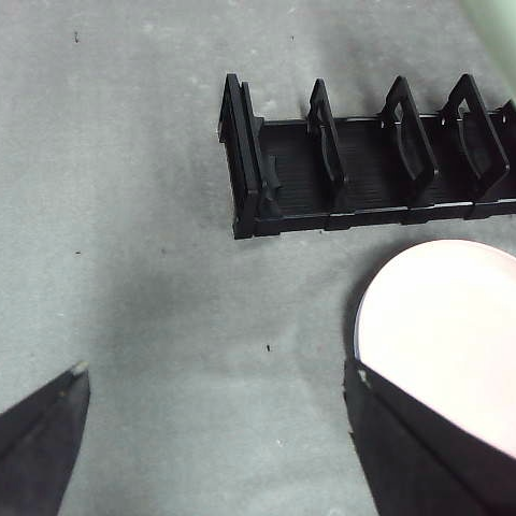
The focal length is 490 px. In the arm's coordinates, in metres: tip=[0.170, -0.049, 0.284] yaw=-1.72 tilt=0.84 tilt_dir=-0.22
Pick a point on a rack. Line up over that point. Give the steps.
Rack: pixel (401, 166)
Where the gripper would land: (190, 466)
Error right in the picture ≈ 0.188 m
Error up in the picture ≈ 0.255 m
Picture right, in the arm's axes = (cos(yaw), sin(yaw)) = (cos(-1.72), sin(-1.72)) = (-0.149, -0.989)
Picture up, in the arm's axes = (-sin(yaw), cos(yaw)) = (0.989, -0.149)
Move = error right × picture right + error up × picture up = 0.188 × (-0.149, -0.989) + 0.255 × (0.989, -0.149) = (0.224, -0.224) m
Target = tip + move = (0.170, -0.049) + (0.224, -0.224) = (0.394, -0.273) m
Distance to move = √(0.224² + (-0.224)²) = 0.317 m
Lined up already (within 0.02 m)? 0.317 ≥ 0.02, so no
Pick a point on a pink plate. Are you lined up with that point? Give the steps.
Pink plate: pixel (454, 325)
Where the gripper would land: (190, 466)
Error right in the picture ≈ 0.224 m
Error up in the picture ≈ 0.113 m
Picture right, in the arm's axes = (cos(yaw), sin(yaw)) = (cos(-1.72), sin(-1.72)) = (-0.149, -0.989)
Picture up, in the arm's axes = (-sin(yaw), cos(yaw)) = (0.989, -0.149)
Move = error right × picture right + error up × picture up = 0.224 × (-0.149, -0.989) + 0.113 × (0.989, -0.149) = (0.078, -0.238) m
Target = tip + move = (0.170, -0.049) + (0.078, -0.238) = (0.248, -0.287) m
Distance to move = √(0.078² + (-0.238)²) = 0.250 m
Lined up (within 0.02 m)? 0.250 ≥ 0.02, so no
